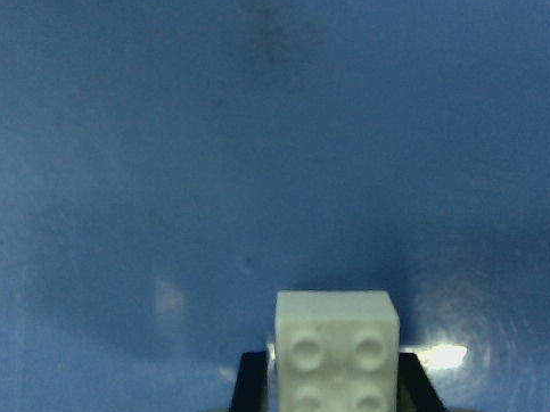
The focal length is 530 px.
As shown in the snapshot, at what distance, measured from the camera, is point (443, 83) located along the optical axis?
0.155 m

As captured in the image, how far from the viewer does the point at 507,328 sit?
0.165 m

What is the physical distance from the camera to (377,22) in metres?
0.153

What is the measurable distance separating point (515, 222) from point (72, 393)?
14.6 cm

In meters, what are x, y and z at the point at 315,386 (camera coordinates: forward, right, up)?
(0.143, 0.011, -0.048)

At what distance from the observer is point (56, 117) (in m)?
0.155

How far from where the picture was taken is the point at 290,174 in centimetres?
15.8

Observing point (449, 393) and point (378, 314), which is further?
point (449, 393)

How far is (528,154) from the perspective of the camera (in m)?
0.158

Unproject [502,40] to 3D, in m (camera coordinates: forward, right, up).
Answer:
(0.154, 0.068, 0.049)

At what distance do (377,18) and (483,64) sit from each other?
0.035 meters

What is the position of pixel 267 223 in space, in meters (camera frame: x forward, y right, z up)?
(0.160, -0.002, -0.005)

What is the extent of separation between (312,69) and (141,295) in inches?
3.34

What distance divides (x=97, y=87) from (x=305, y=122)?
0.202ft

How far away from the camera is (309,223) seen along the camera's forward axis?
0.160m

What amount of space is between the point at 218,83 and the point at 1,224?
76 mm

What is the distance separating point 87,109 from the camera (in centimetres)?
15.5

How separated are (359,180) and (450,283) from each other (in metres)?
0.043

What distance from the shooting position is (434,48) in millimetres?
154

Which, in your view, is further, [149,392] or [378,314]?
[149,392]
